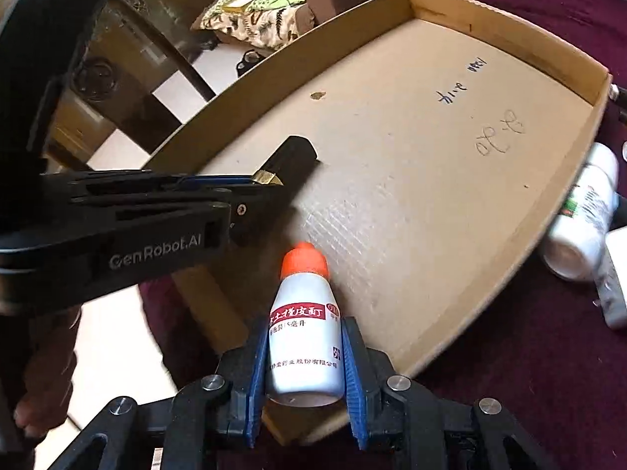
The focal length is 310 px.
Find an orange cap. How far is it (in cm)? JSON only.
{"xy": [305, 262], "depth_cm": 13.5}
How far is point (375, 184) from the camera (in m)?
0.167
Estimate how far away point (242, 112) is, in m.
0.216
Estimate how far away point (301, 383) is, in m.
0.088
